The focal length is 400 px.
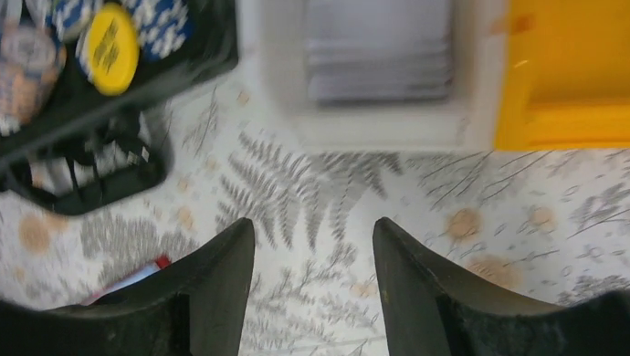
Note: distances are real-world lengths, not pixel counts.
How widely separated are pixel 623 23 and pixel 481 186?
11.2 centimetres

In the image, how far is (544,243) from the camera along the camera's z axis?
0.239 meters

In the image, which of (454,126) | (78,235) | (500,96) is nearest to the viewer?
(500,96)

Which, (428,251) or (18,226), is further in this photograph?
(18,226)

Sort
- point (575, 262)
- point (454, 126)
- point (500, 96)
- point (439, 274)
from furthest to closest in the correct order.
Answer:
point (575, 262)
point (454, 126)
point (500, 96)
point (439, 274)

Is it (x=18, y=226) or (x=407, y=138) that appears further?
(x=18, y=226)

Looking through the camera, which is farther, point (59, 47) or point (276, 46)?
point (59, 47)

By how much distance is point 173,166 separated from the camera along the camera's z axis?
1.026ft

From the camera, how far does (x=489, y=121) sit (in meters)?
0.187

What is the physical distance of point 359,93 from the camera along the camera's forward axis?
9.69 inches

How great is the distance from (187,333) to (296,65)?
0.647ft

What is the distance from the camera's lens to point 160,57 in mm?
233

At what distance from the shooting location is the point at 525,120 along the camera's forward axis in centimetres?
18.7

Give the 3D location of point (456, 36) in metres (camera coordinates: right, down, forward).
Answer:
(0.081, -0.081, 0.223)

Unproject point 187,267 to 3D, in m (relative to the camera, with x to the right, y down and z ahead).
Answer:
(-0.031, 0.022, 0.096)

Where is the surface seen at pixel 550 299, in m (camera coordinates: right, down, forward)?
(0.146, 0.076, 0.243)

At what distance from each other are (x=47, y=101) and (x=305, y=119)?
0.632ft

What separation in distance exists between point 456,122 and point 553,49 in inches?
2.95

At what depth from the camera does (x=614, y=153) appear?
220 millimetres

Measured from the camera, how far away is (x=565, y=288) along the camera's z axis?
239 millimetres

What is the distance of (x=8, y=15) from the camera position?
24.9 centimetres

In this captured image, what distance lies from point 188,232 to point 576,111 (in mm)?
273

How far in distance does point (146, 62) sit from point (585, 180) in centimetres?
26.7
